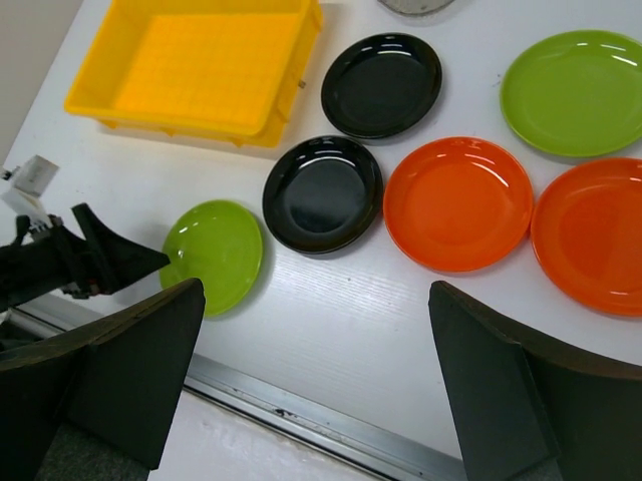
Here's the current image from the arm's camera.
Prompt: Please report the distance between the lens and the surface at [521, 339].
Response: The surface at [521, 339] has a depth from the camera of 8.8 centimetres.

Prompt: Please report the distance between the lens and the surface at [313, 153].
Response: The surface at [313, 153] has a depth from the camera of 49.3 centimetres.

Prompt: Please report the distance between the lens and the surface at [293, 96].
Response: The surface at [293, 96] has a depth from the camera of 52.5 centimetres.

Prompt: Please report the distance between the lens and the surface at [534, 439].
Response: The surface at [534, 439] has a depth from the camera of 7.3 centimetres.

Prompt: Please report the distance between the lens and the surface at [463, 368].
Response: The surface at [463, 368] has a depth from the camera of 11.0 centimetres.

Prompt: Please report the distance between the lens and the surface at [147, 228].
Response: The surface at [147, 228] has a depth from the camera of 55.7 centimetres.

